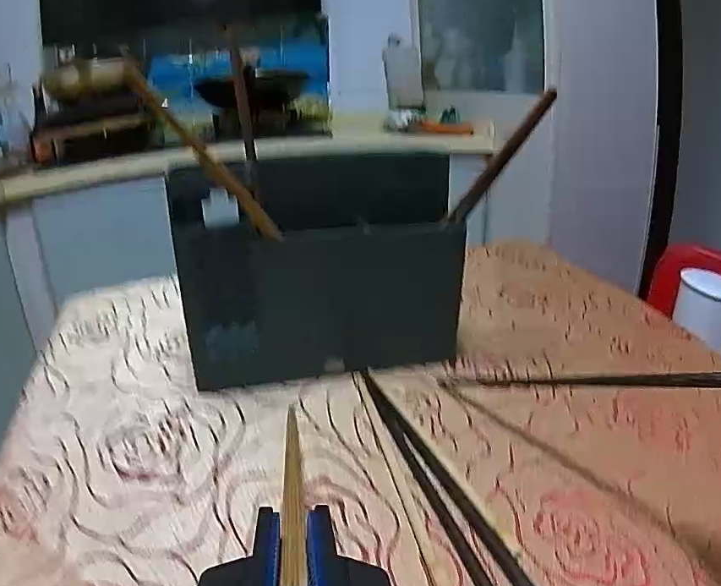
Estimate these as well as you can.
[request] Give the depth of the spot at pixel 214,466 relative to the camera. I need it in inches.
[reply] Its depth is about 11.6 inches.
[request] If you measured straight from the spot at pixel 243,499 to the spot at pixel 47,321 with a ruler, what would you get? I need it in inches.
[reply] It's about 44.3 inches.
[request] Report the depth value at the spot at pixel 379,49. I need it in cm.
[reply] It's 164.5 centimeters away.
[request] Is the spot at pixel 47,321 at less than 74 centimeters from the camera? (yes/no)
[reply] no
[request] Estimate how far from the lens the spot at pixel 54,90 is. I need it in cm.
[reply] It's roughly 113.0 centimeters from the lens.
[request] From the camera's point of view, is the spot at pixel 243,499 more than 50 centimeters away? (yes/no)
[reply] no
